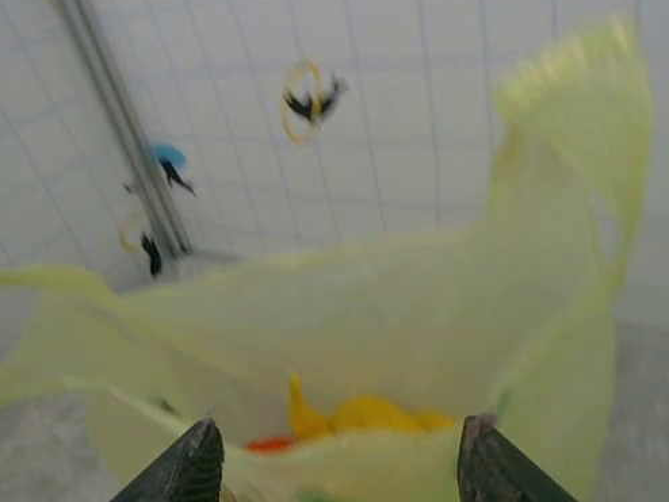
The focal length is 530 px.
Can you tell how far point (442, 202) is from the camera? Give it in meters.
About 0.616m from the camera.

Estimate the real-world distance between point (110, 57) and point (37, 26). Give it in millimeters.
That's roughly 98mm.

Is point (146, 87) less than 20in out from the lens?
No

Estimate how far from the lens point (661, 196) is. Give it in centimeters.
Estimated at 48.6cm.

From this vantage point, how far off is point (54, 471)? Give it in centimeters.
54.4cm from the camera.

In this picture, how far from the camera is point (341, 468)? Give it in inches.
The depth is 9.1in.

